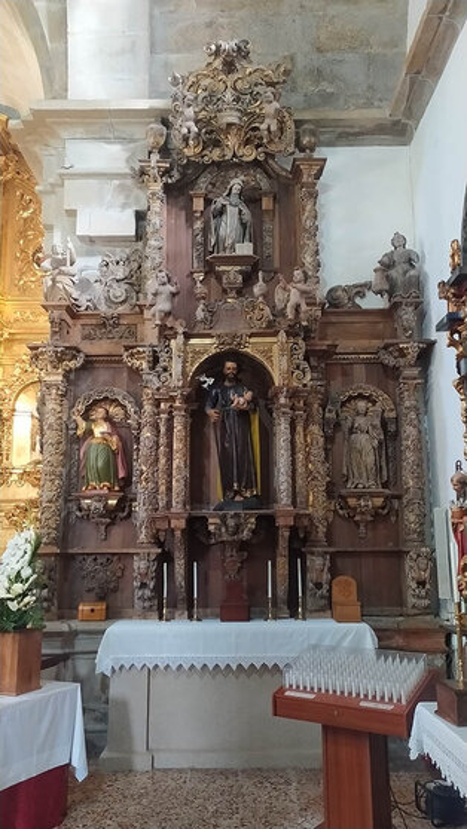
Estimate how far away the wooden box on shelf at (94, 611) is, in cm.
721.9
